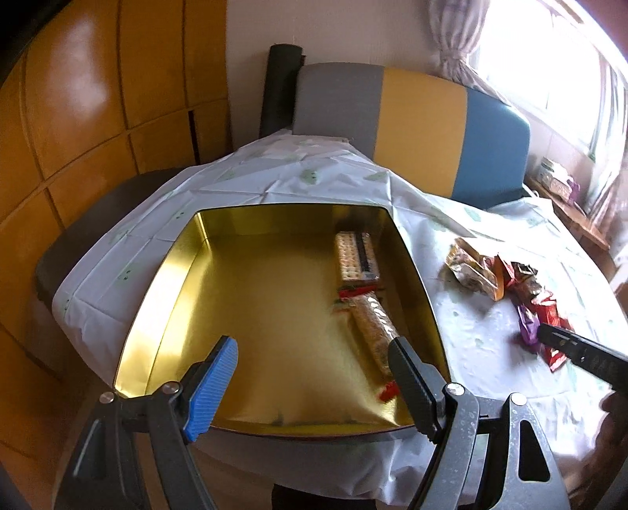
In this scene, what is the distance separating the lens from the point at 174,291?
10.22 inches

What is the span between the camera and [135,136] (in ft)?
2.04

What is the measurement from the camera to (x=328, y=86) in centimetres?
80.3

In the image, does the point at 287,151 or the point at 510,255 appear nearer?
the point at 510,255

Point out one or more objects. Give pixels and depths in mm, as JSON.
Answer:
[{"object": "white tablecloth", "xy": [471, 353], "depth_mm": 215}, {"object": "square gold tin", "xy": [165, 275], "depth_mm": 241}]

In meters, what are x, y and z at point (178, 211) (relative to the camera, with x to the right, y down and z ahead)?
(-0.264, -0.123, 0.415)

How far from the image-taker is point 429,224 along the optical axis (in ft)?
1.28

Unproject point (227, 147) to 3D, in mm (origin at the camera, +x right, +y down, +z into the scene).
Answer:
(-517, -772, 1262)

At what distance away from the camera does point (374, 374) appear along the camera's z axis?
0.21 metres

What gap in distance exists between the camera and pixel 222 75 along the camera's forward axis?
3.132ft

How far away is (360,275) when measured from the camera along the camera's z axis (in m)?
0.27

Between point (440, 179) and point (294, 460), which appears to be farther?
point (440, 179)

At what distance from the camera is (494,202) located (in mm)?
834

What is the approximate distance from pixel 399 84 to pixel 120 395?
3.868ft

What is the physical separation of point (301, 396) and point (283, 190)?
0.39 metres

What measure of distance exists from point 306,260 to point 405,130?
85.4 centimetres

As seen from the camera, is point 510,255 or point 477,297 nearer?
point 477,297

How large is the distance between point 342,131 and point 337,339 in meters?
0.94
